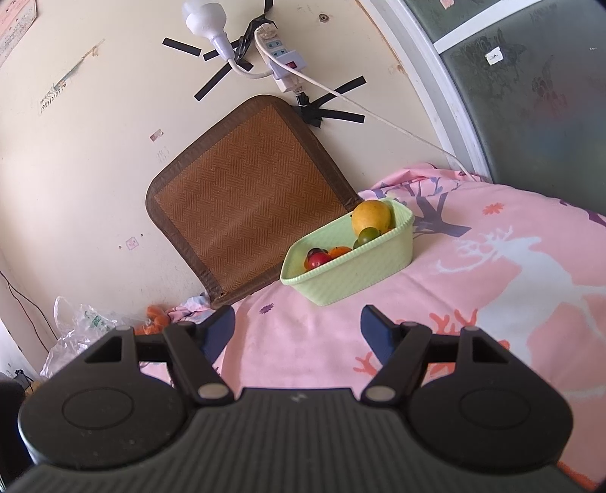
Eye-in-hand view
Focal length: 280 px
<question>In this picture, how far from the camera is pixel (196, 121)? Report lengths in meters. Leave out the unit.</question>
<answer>0.544</answer>
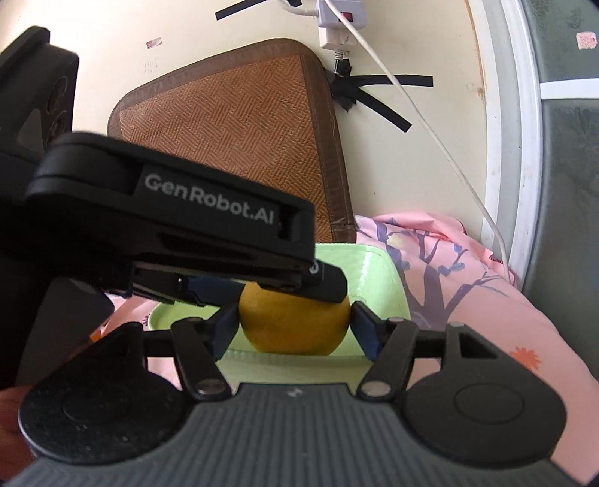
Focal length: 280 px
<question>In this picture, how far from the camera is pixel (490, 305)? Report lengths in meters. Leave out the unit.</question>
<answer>0.220</answer>
